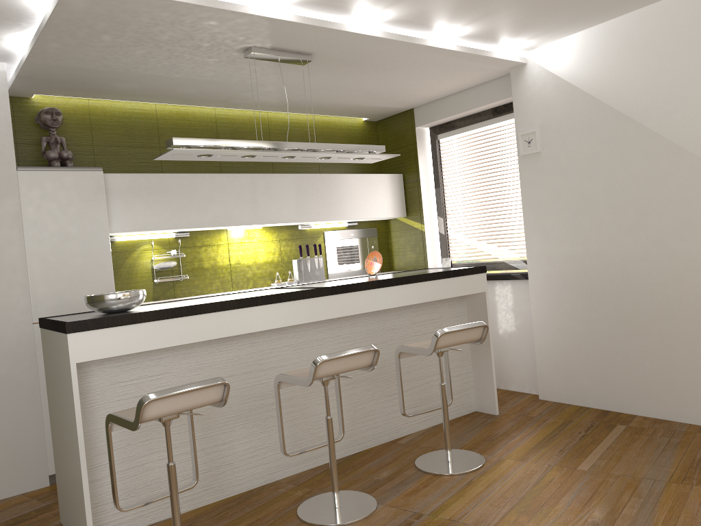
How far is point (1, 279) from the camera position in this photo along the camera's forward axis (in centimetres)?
384

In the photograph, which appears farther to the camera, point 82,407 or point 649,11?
point 649,11

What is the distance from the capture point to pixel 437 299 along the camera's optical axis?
426cm

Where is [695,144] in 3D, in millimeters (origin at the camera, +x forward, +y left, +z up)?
(3809, -2167, 745)

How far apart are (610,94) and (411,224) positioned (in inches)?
93.2

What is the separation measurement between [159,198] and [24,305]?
4.00 feet

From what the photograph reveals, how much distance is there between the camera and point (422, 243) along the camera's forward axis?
236 inches

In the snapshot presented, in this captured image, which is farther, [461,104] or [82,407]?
[461,104]

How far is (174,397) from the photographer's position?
2.47m

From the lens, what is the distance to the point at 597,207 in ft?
14.3

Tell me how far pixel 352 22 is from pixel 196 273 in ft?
8.02

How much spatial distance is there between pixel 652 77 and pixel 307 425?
318 centimetres

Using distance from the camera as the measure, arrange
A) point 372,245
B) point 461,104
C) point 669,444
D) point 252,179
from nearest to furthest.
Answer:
point 669,444
point 252,179
point 461,104
point 372,245

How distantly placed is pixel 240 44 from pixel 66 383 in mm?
2196

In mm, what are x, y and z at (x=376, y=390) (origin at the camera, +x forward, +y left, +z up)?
(4160, -176, -870)

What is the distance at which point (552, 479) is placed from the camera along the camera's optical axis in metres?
3.31

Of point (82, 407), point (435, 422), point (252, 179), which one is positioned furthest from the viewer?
point (252, 179)

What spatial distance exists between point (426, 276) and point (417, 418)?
1043 millimetres

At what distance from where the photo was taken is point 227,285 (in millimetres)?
5277

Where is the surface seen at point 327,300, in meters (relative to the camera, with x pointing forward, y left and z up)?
(3.70, 0.14, -0.23)

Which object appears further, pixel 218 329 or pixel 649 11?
pixel 649 11

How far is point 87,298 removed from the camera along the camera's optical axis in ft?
10.3

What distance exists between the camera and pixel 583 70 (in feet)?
14.3
